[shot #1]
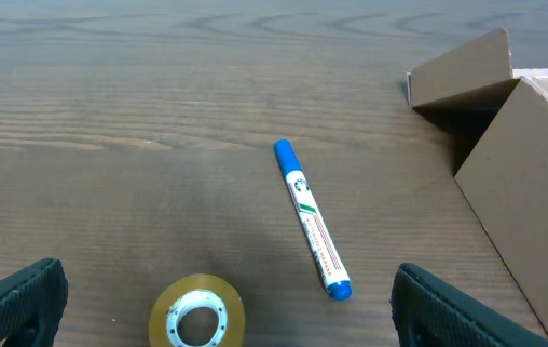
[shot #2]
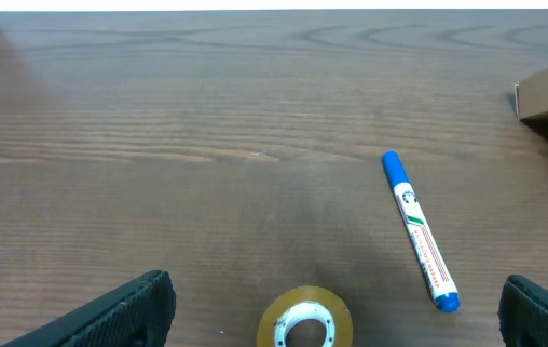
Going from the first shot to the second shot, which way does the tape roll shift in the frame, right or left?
right
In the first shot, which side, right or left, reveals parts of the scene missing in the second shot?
right
